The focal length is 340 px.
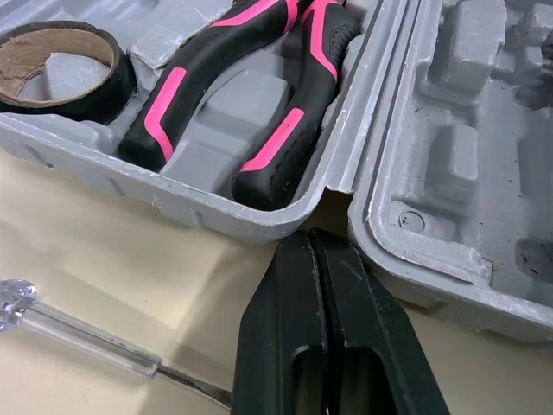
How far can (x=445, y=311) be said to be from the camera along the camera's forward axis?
0.080 metres

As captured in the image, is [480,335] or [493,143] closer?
[480,335]

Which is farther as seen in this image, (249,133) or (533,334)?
(249,133)

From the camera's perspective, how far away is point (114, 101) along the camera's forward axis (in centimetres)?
10.9

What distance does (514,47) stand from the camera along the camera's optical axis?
13.9 centimetres

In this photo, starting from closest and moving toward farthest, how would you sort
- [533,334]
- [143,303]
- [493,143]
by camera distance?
[533,334] → [143,303] → [493,143]

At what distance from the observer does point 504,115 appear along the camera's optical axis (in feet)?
0.409

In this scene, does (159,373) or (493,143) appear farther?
(493,143)

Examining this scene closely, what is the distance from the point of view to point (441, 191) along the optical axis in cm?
10.0

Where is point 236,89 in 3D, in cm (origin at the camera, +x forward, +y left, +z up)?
(11.7, 1.4, 3.9)

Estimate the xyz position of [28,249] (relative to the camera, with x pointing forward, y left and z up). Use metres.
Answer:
(0.100, 0.074, -0.013)

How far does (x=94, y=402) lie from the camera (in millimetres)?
81

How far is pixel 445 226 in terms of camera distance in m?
0.098

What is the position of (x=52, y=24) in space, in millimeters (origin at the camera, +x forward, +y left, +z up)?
(112, 74, 59)

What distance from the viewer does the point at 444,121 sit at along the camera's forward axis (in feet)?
0.392

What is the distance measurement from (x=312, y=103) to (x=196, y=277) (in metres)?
0.060

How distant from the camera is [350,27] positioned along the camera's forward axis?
0.123 meters

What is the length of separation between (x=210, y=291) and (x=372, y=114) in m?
0.066

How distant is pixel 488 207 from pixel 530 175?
0.80 inches

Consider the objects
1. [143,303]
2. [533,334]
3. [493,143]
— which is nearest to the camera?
[533,334]

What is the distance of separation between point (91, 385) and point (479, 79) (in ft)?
0.495

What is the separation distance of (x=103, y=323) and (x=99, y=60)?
0.280 ft

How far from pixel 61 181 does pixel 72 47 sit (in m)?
0.046
